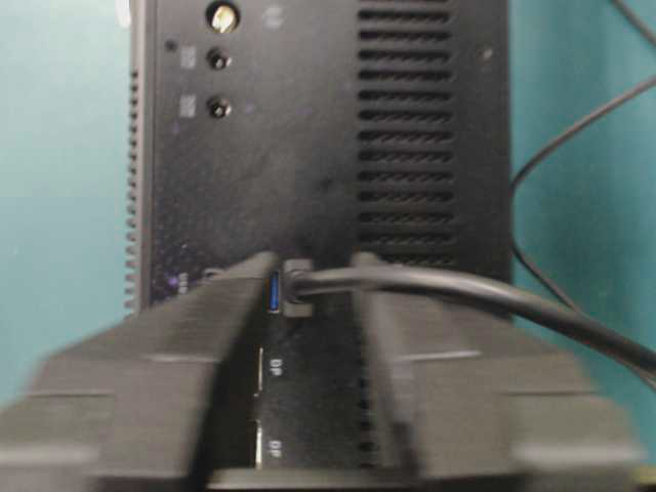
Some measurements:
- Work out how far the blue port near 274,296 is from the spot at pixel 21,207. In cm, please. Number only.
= 30.8
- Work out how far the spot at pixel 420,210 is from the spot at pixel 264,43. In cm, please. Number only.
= 6.9
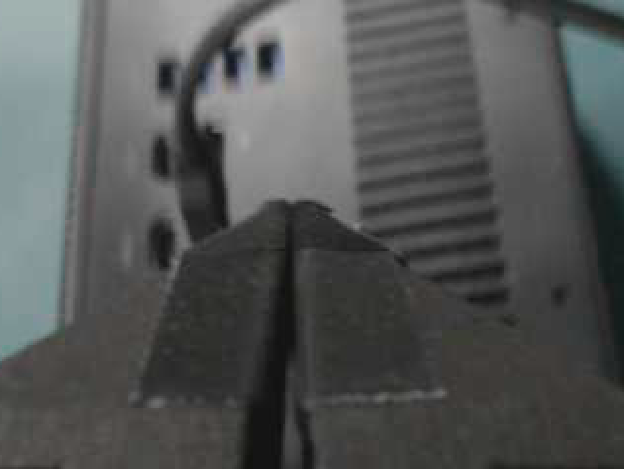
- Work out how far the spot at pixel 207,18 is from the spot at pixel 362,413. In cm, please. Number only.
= 24.1
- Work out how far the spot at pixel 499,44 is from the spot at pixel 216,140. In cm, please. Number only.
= 7.1
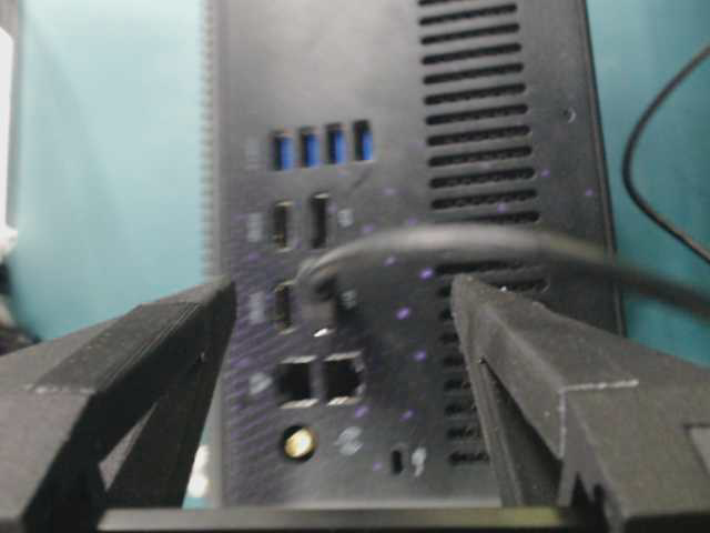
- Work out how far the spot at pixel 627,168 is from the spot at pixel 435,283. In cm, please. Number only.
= 22.5
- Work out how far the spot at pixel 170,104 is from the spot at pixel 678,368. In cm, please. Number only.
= 40.6
